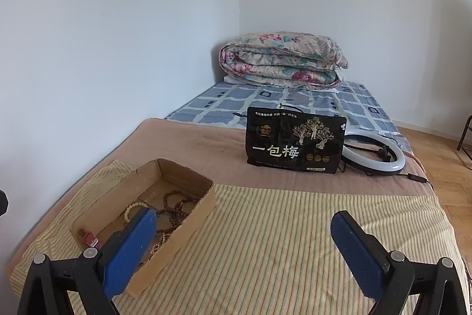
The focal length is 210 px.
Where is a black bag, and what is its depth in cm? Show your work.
Position in the image: (295, 144)
Edge pixels: (245, 133), (343, 145)
Apparent size = √((343 - 245)² + (145 - 133)²) = 99 px
Actual size ≈ 23.6 cm
Distance from the camera = focal length · actual size / apparent size = 210 · 23.6 / 99 = 50.1 cm
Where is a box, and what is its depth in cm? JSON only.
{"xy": [175, 239], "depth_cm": 29.8}
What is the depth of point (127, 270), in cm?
7.1
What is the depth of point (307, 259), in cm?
30.3
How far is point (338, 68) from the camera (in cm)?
105.2
